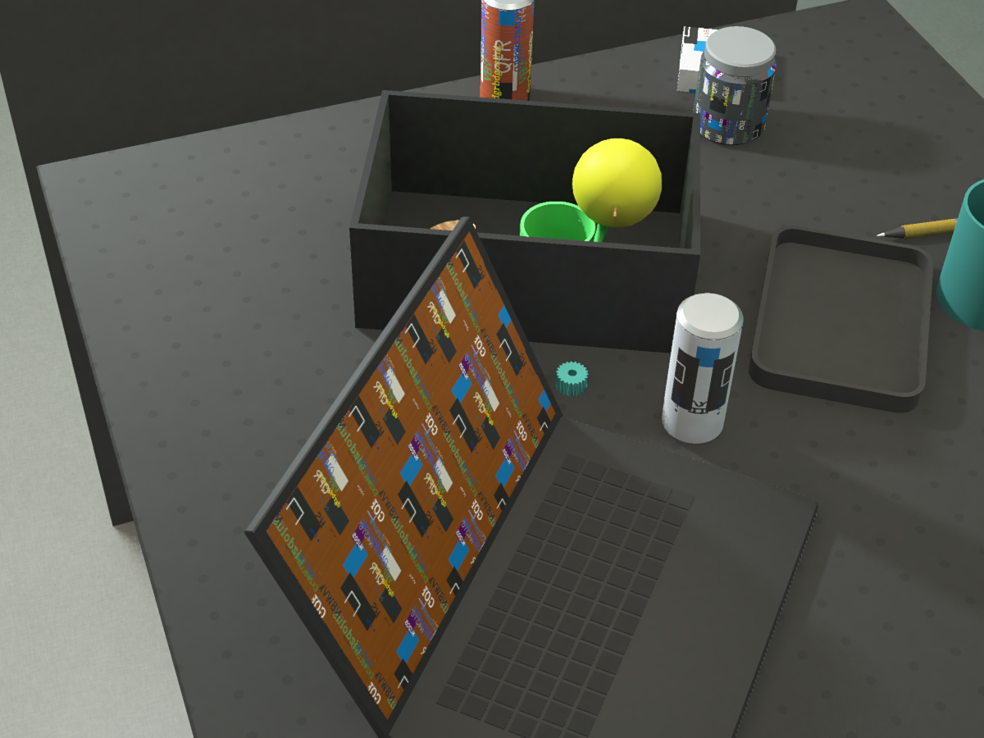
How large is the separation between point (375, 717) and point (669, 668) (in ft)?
0.73

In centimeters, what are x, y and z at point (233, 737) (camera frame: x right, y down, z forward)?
(-18.7, 26.6, 112.3)

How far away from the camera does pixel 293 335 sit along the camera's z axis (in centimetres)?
141.0

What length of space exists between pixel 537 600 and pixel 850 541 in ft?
0.87

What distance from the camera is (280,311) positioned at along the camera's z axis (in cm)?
143.2

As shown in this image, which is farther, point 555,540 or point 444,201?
point 444,201

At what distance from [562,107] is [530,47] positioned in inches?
6.81

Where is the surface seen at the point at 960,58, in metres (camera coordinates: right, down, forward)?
(0.942, -0.624, 3.127)

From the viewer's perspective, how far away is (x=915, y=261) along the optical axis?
1.49 meters

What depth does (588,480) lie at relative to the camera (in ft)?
4.21

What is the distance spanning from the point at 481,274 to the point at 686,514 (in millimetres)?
256

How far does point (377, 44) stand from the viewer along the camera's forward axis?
1844 mm

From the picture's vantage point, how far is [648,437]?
1.33 meters

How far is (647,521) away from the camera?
1.25 m

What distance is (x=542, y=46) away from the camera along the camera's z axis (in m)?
1.93

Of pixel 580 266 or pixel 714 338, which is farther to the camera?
pixel 580 266

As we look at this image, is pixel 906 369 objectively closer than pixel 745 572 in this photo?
No
